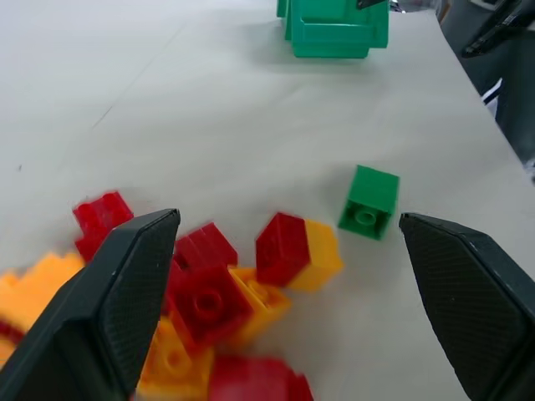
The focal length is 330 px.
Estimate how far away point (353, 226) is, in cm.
21.5
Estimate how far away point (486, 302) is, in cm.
6.6
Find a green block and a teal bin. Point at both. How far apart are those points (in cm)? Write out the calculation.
Green block: pixel (372, 198), depth ≈ 20.8 cm
Teal bin: pixel (322, 28), depth ≈ 35.1 cm
Difference in the image plane ≈ 18.4 cm
Depth difference = 35.1 − 20.8 = 14.3 cm
Distance = √(difference in the image plane² + depth difference²) = √(18.4² + 14.3²) = 23.3 cm
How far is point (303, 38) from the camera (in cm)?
35.5
